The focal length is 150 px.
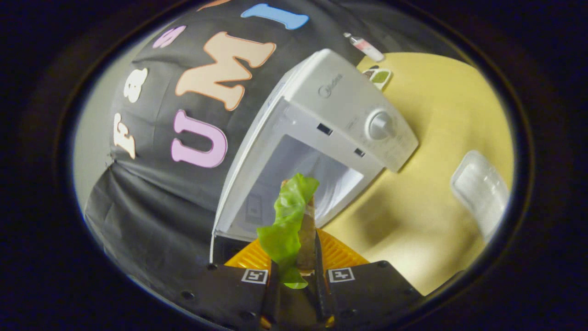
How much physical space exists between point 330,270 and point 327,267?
0.44 inches

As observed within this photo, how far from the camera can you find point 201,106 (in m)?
0.469

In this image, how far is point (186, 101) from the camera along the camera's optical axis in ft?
1.414

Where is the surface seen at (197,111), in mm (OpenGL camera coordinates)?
(-407, 270, -475)

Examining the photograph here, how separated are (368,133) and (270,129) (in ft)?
0.405

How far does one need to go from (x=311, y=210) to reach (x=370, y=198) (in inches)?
8.19

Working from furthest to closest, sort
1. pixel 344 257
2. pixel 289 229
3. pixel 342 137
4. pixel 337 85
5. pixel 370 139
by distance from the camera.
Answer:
pixel 342 137, pixel 370 139, pixel 337 85, pixel 289 229, pixel 344 257

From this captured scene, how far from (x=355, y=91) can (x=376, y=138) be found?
3.05 inches

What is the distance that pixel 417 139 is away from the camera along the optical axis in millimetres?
219

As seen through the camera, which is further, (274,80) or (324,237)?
(274,80)

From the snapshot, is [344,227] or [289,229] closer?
[289,229]

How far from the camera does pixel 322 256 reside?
0.279 feet

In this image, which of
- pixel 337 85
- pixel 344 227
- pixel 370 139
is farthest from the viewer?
pixel 344 227

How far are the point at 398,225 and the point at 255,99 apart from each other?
2.112ft

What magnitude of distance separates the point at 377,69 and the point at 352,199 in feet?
1.637

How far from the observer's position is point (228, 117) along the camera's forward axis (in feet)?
1.748

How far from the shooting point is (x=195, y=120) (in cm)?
49.1

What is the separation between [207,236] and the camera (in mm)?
796

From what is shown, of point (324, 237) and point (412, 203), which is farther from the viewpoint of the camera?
point (412, 203)

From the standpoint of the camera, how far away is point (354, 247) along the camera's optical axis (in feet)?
0.833

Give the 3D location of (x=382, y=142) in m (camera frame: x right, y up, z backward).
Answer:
(0.122, 0.041, -0.178)

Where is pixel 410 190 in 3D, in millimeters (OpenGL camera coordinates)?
(212, -46, -206)

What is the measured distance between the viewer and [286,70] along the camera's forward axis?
48.0 cm
